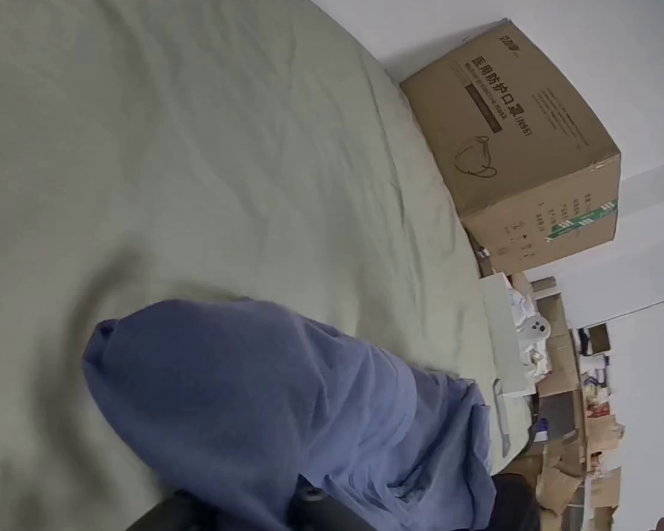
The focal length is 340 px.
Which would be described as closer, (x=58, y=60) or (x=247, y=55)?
(x=58, y=60)

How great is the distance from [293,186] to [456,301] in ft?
1.28

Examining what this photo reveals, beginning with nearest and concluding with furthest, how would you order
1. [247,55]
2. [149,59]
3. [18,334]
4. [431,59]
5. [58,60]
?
1. [18,334]
2. [58,60]
3. [149,59]
4. [247,55]
5. [431,59]

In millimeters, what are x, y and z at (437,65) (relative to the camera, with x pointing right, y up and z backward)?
(398, 700, -1073)

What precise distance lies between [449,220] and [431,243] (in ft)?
0.74

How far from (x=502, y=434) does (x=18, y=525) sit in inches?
30.97

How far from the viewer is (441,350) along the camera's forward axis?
1.441 feet

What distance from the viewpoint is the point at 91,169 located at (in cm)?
14.8

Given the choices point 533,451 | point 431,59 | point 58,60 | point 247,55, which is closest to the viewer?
point 58,60

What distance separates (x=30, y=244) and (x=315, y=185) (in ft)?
0.81

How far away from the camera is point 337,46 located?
698 mm

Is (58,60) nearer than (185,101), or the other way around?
(58,60)

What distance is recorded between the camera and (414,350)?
14.39 inches

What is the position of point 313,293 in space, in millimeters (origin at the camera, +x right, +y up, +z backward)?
(-14, -21, -254)

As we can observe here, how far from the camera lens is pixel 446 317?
0.50 meters

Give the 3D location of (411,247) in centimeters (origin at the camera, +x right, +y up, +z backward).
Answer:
(10.8, 2.7, -46.7)

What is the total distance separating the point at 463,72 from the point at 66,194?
120.5 centimetres

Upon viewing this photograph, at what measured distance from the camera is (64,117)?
0.14m

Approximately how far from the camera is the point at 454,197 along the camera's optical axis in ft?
3.02

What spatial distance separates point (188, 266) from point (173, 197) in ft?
0.15

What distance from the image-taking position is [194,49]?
268 millimetres

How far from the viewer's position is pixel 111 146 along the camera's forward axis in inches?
6.41

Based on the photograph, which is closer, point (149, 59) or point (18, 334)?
point (18, 334)
